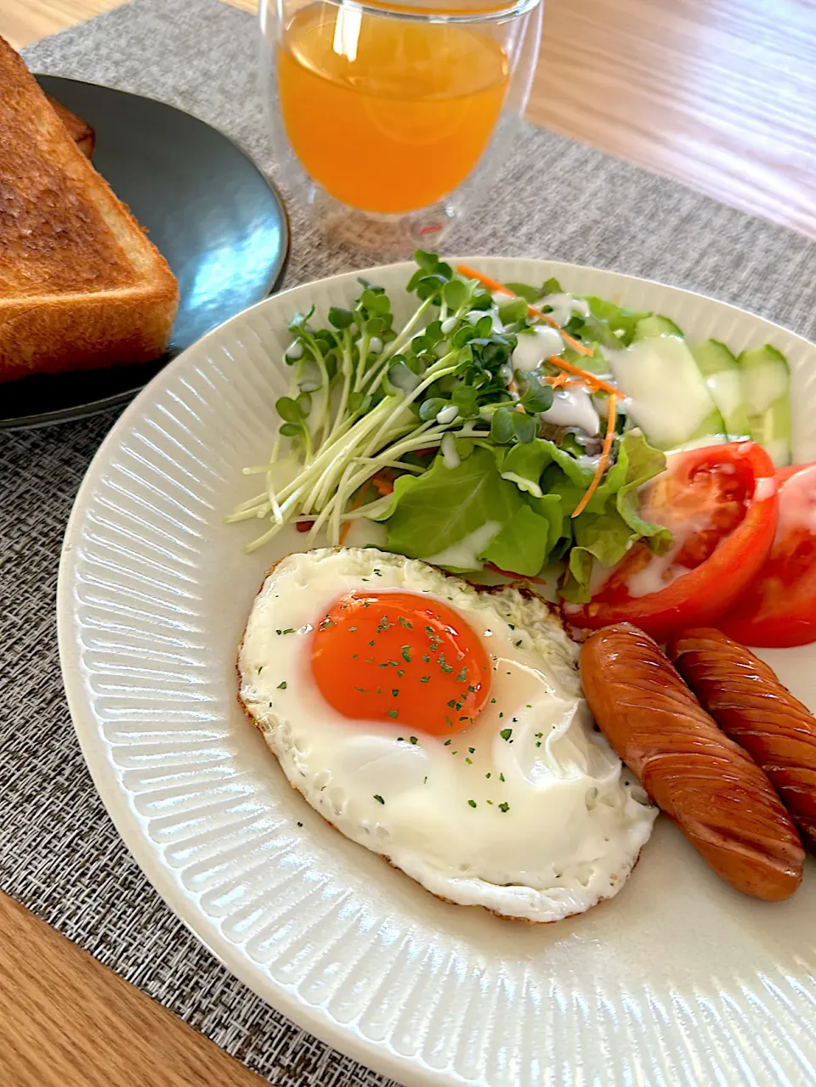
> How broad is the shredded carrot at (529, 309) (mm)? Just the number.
2
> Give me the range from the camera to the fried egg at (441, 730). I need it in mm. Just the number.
296
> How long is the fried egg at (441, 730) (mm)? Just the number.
115
